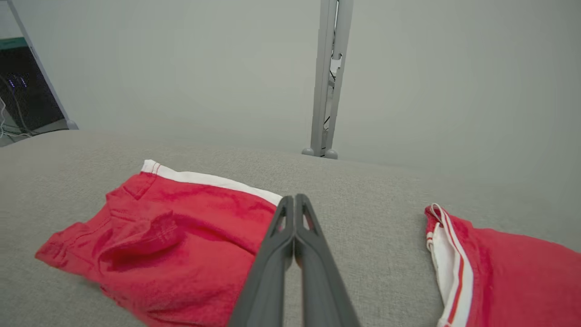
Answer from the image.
Question: Where along the depth axis is the spot at (92,32), counting from the camera?
Answer: 666 mm

Question: How far away does the spot at (361,160) sit from the point where this was shot?
Answer: 705 mm

Question: For this image, is the camera closer to the spot at (76,117) or not, when compared with the spot at (228,195)? True or false?
Answer: false

Question: the spot at (232,17) or the spot at (190,61) nearer to camera
Answer: the spot at (232,17)

Question: How far away does the spot at (55,273) sit from the point where this was shot?
Answer: 202 mm

